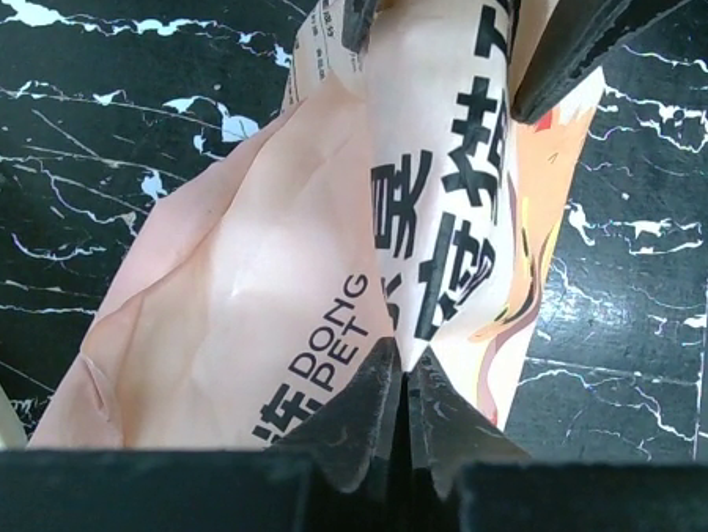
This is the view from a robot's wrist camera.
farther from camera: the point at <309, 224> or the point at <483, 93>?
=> The point at <309, 224> sits farther back.
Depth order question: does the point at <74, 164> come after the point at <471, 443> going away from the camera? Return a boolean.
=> True
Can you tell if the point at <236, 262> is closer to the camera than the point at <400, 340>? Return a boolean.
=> False
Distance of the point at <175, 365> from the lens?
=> The camera is 16.5 centimetres from the point at <175, 365>.
